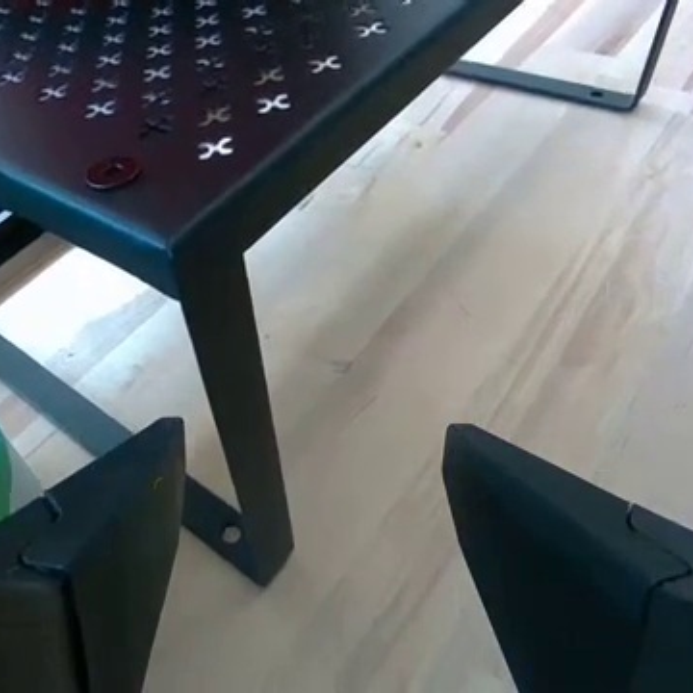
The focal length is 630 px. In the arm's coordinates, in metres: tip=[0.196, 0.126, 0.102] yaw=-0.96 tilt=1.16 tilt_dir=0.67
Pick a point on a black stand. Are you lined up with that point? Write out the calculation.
Black stand: pixel (497, 76)
Where the gripper would land if it went straight down: (337, 668)
Error right in the picture ≈ 0.123 m
Error up in the picture ≈ 0.315 m
Picture right, in the arm's axes = (cos(yaw), sin(yaw)) = (cos(-0.96), sin(-0.96)) = (0.574, -0.819)
Picture up, in the arm's axes = (-sin(yaw), cos(yaw)) = (0.819, 0.574)
Move = error right × picture right + error up × picture up = 0.123 × (0.574, -0.819) + 0.315 × (0.819, 0.574) = (0.329, 0.080) m
New position = tip + move = (0.196, 0.126) + (0.329, 0.080) = (0.525, 0.206) m
Distance to move = √(0.329² + 0.080²) = 0.339 m
Lined up (within 0.02 m)? 0.339 ≥ 0.02, so no
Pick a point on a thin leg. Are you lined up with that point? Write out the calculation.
Thin leg: pixel (249, 538)
Where the gripper would land if it went straight down: (337, 668)
Error right in the picture ≈ -0.021 m
Error up in the picture ≈ 0.024 m
Picture right, in the arm's axes = (cos(yaw), sin(yaw)) = (cos(-0.96), sin(-0.96)) = (0.574, -0.819)
Picture up, in the arm's axes = (-sin(yaw), cos(yaw)) = (0.819, 0.574)
Move = error right × picture right + error up × picture up = -0.021 × (0.574, -0.819) + 0.024 × (0.819, 0.574) = (0.008, 0.031) m
New position = tip + move = (0.196, 0.126) + (0.008, 0.031) = (0.204, 0.157) m
Distance to move = √(0.008² + 0.031²) = 0.032 m
Lined up (within 0.02 m)? 0.032 ≥ 0.02, so no
